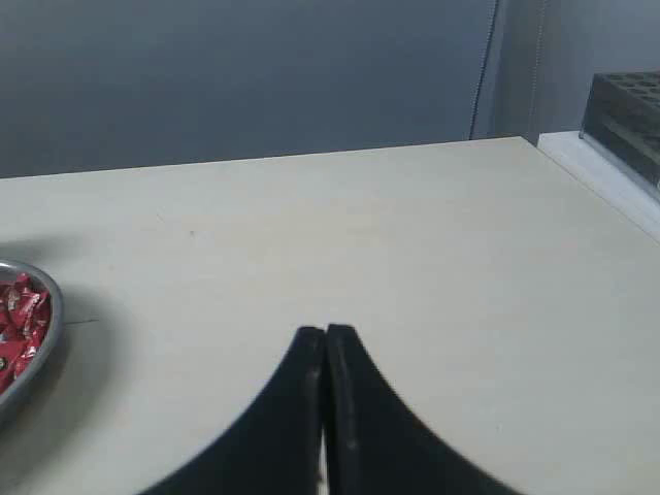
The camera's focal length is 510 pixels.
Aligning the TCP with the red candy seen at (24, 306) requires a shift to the left.
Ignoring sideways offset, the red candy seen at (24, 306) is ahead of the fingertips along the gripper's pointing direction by 24.1 centimeters.
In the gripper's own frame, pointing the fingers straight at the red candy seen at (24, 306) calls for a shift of 22.5 centimeters left and 11.9 centimeters down.
